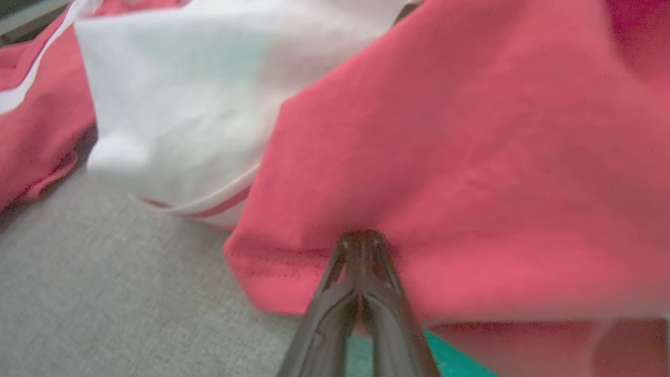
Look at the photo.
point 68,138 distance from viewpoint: 181 mm.
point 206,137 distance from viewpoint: 111 mm.
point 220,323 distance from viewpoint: 107 mm.
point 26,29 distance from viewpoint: 1682 mm.
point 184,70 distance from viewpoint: 114 mm.
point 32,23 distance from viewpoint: 1677 mm.
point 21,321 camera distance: 128 mm.
